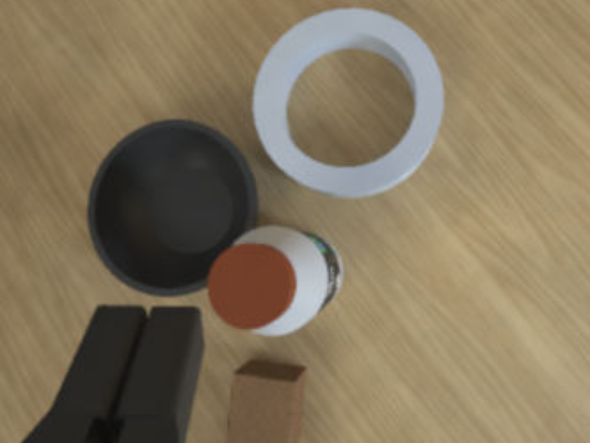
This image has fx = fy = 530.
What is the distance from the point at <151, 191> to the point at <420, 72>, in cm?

17.1 centimeters

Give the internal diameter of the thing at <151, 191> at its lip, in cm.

8.7 centimeters

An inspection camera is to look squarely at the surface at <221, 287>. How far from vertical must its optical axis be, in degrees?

0 degrees

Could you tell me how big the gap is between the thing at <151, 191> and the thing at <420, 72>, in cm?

1.2 centimeters

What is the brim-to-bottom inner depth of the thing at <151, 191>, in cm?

3.1 centimeters

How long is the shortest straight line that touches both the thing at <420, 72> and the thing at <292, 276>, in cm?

2.3 centimeters

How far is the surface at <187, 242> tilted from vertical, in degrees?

90 degrees

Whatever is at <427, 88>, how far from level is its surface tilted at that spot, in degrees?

0 degrees

